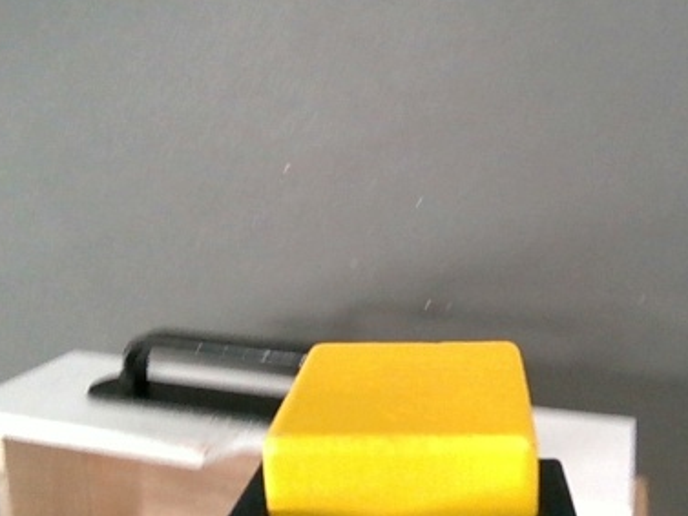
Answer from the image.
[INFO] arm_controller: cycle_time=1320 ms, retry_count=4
From where this photo was taken, how far away is the yellow cube located at <402, 500>? (in millimeters) Roughly is fine. Number only.
Answer: 126
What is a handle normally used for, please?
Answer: Gripping to pull or lift something
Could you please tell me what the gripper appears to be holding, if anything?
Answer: The gripper appears to be holding a yellow block.
the depth at the surface at <334, 336>? (in millimeters) Roughly is fine. Number only.
Answer: 484
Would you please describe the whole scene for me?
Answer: A bright yellow block is close to the camera at the bottom of the view, with dark parts of the gripper on either side. Behind it is a white-topped object with light brown, wood-like sides and a black handle on top. The rest of the view is a plain grey surface with a few small pale marks.
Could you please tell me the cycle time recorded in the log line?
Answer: 1320 ms
